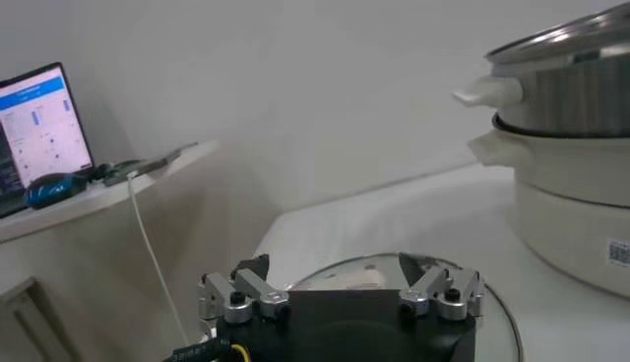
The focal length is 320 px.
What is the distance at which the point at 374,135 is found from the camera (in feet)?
2.195

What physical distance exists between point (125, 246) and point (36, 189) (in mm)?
482

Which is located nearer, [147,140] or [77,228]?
[147,140]

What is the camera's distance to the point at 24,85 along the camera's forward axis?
67.7 cm

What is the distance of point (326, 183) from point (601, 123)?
1.721ft

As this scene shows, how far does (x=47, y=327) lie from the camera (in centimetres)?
96.7

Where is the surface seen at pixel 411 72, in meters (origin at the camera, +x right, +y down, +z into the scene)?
(0.181, -0.215, 0.620)

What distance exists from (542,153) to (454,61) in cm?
38.9

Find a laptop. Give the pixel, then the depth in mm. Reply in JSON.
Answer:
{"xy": [39, 133], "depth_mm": 682}

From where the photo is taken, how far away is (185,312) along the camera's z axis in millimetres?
901

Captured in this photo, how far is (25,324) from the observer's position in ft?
2.976

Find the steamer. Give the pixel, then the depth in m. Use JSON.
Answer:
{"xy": [571, 109], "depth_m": 0.243}

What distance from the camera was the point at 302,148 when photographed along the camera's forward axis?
0.699 m

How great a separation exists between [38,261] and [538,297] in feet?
3.916

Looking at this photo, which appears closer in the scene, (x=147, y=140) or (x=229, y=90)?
(x=229, y=90)

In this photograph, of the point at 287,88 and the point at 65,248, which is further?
the point at 65,248

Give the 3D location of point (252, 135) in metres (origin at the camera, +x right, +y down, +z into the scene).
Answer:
(-0.143, -0.106, 0.706)

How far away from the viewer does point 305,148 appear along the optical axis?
69.8 cm

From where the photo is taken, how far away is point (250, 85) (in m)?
0.672
